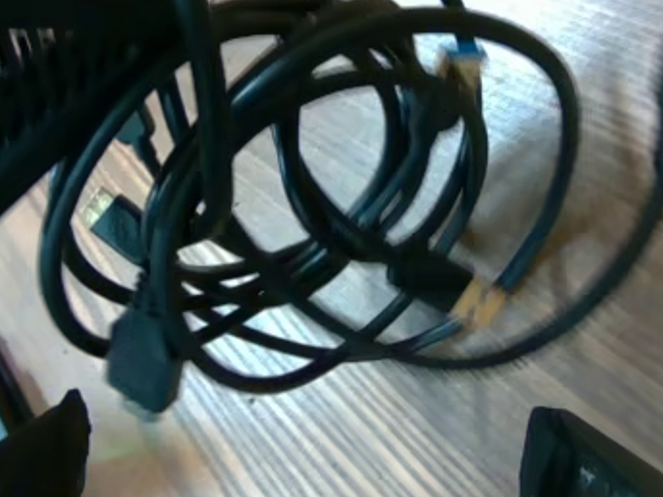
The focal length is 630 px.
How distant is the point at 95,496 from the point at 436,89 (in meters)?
0.372

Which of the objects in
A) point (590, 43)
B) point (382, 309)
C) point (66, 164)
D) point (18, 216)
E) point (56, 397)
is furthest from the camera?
point (18, 216)

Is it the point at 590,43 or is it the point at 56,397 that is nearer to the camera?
the point at 590,43

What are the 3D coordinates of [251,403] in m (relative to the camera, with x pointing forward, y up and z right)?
(0.317, -0.077, -0.040)

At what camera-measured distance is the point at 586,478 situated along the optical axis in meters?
0.080

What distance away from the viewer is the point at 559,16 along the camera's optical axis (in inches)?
8.73

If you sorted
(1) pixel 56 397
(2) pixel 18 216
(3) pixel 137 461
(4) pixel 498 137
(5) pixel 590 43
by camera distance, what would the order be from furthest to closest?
(2) pixel 18 216 → (1) pixel 56 397 → (3) pixel 137 461 → (4) pixel 498 137 → (5) pixel 590 43

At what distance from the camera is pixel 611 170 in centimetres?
21.0

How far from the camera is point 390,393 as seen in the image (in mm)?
264

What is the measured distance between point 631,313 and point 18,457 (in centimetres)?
18.8

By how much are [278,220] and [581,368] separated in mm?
154

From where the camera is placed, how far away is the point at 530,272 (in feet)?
0.745

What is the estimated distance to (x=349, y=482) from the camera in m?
0.277

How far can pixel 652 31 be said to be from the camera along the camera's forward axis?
20.3 cm

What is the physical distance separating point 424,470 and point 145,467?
19.3 centimetres

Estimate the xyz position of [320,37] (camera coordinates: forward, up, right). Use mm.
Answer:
(119, 41, -2)

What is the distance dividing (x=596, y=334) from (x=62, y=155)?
0.175 m

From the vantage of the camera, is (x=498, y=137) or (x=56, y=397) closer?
(x=498, y=137)

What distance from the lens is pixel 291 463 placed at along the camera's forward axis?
29.9 centimetres

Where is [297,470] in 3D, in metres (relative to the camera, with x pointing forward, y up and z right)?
(0.297, -0.103, -0.016)

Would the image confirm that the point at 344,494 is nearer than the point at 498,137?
No

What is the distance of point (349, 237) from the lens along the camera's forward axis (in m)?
0.152

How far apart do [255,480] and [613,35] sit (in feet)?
0.828
